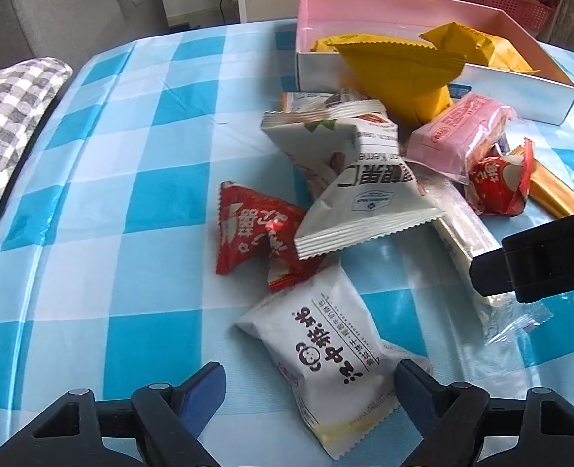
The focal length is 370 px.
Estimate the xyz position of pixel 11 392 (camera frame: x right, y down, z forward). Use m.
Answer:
(-0.165, 0.085, 0.156)

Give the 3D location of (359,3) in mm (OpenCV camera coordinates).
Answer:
(81, -282, 378)

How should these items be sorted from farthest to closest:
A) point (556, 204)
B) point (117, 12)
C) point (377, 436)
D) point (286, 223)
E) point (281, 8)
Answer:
point (281, 8) > point (117, 12) > point (556, 204) > point (286, 223) > point (377, 436)

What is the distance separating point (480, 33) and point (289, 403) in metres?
0.337

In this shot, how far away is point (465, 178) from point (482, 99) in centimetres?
7.1

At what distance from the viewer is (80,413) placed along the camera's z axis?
7.3cm

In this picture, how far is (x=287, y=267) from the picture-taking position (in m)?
0.178

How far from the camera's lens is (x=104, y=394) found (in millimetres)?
159

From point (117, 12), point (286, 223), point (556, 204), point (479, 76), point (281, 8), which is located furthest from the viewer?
point (281, 8)

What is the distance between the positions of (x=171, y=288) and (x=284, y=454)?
0.347 feet

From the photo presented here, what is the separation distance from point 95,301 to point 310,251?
13.0 cm

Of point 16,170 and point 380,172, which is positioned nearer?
point 380,172

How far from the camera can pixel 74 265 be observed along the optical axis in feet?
0.676

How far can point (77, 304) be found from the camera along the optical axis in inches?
7.48

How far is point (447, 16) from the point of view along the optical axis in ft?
1.222

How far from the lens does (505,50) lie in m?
0.257

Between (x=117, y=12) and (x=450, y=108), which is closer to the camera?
(x=450, y=108)

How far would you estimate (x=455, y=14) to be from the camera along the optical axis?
0.368m

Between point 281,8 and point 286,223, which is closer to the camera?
point 286,223

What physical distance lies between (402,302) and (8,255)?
268 millimetres

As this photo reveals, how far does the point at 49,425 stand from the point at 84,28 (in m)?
0.610

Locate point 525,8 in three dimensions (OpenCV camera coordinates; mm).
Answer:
(697, -720, 791)

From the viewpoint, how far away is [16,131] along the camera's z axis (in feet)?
0.866
